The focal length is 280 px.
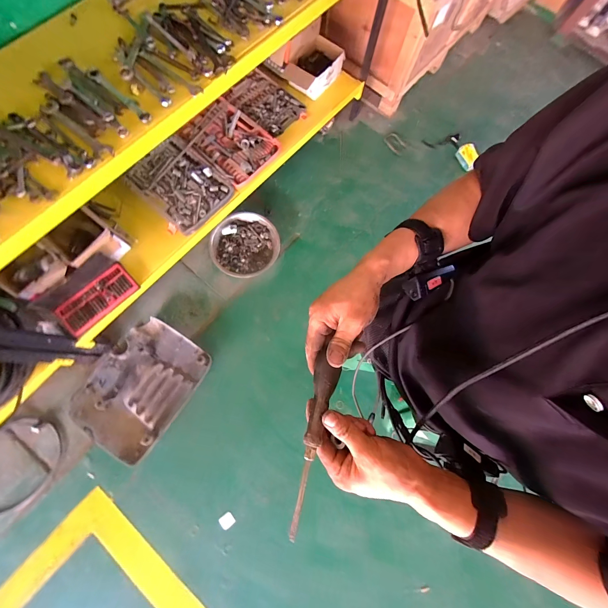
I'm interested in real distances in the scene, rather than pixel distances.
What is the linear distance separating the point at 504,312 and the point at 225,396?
123.8 centimetres

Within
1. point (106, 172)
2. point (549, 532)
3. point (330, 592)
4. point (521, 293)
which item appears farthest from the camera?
point (330, 592)

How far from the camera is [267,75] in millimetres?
1404

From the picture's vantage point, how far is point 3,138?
69.4 cm

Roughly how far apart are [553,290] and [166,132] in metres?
0.925

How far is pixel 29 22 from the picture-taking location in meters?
0.783

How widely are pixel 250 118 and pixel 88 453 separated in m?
1.690

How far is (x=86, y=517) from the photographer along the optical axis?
1159 millimetres

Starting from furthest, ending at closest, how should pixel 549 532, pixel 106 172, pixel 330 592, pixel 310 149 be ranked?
pixel 310 149 > pixel 330 592 > pixel 106 172 > pixel 549 532

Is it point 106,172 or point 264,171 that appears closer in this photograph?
point 106,172

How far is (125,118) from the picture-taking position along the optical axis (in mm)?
738

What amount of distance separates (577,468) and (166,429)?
1374 mm

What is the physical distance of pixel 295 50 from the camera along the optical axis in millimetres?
1348

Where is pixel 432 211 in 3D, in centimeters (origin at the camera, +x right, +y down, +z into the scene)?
(16.7, -12.0, 35.9)

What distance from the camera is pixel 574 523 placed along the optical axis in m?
0.282

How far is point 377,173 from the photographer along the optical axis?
1660 mm

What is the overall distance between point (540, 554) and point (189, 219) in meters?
1.359

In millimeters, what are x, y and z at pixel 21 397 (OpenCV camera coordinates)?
(-1106, 367, 1081)

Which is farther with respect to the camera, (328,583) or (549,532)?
(328,583)

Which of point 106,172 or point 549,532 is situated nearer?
point 549,532

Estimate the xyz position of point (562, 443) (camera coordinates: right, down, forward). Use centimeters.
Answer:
(22.3, 12.0, 23.8)

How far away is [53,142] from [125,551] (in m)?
1.499

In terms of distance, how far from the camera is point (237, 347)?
1.368 metres
